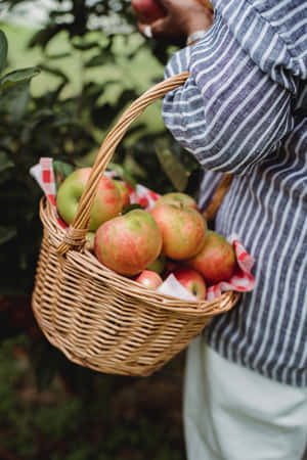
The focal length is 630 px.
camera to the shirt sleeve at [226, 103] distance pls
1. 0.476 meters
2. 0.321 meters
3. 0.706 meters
3
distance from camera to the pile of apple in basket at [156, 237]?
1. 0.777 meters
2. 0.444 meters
1
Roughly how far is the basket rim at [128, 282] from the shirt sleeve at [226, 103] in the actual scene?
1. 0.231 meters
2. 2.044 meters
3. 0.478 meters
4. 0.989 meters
1
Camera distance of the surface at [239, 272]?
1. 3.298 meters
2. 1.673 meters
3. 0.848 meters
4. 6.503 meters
3
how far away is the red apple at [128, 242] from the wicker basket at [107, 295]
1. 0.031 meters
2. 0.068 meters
2
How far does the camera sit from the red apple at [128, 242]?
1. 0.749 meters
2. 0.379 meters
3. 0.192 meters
1
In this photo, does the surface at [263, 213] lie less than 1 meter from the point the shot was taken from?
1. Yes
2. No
1
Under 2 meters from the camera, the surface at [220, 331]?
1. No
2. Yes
2
